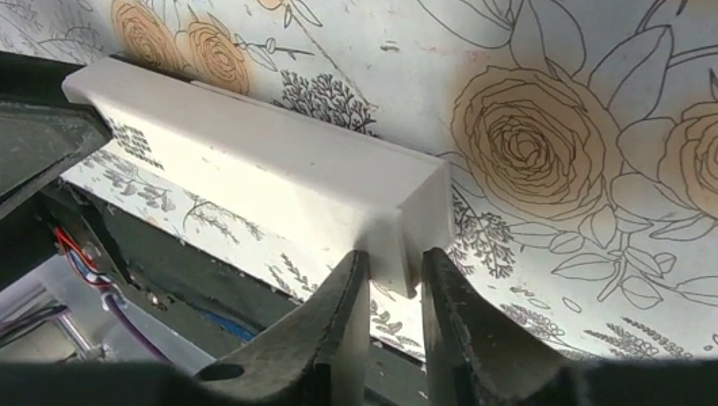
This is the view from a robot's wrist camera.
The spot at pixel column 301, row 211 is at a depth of 154 mm.
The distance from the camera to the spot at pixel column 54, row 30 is 257 mm.
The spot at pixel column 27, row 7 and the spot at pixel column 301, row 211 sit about 189 mm from each other.
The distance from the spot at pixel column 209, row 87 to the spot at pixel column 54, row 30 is 110 mm.
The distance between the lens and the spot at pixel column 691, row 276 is 117 mm.
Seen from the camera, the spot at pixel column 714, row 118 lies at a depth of 94 mm.
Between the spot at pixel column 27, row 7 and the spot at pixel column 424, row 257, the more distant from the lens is the spot at pixel column 27, row 7.
